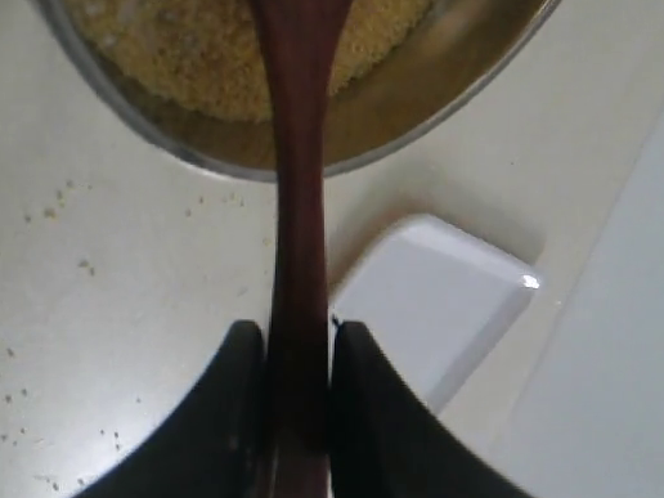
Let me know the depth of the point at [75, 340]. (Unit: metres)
About 0.222 metres

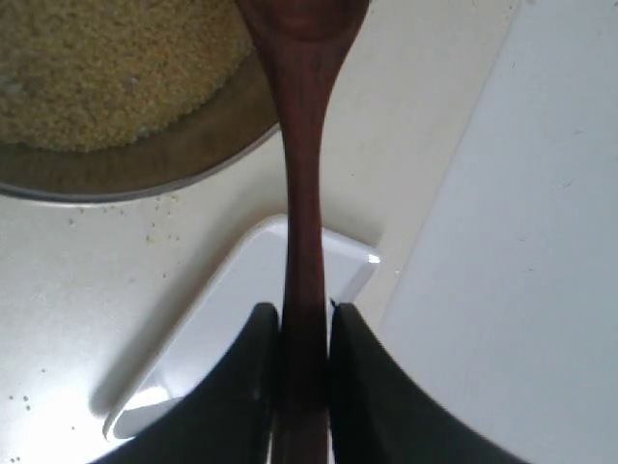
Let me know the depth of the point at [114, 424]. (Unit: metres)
About 0.316 metres

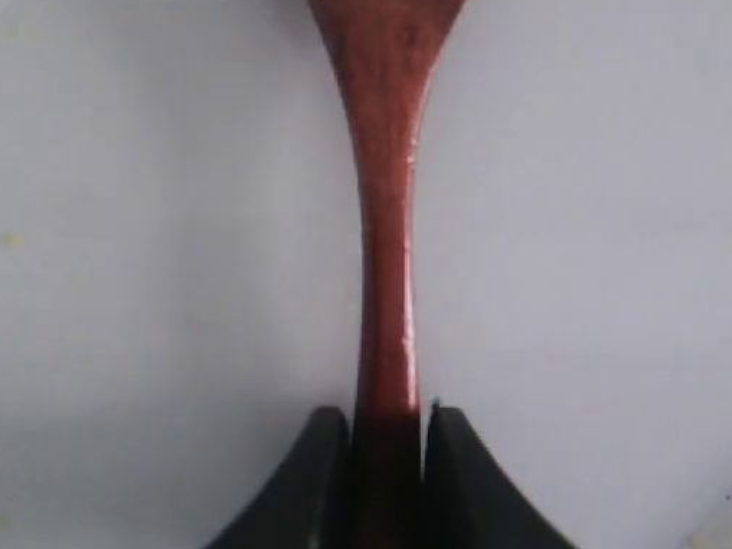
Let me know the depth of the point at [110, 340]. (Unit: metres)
About 0.121 metres

